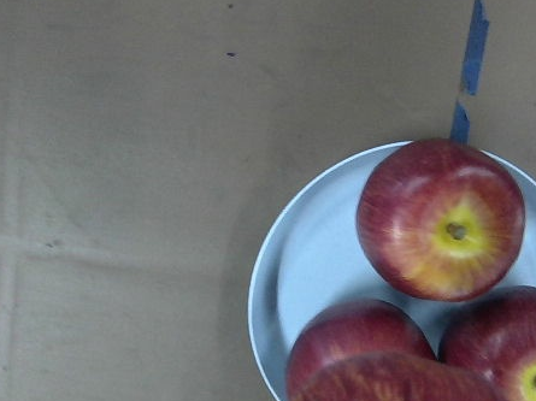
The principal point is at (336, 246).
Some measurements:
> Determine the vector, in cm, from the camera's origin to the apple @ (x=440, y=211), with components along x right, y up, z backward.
(4.4, 1.5, -23.7)
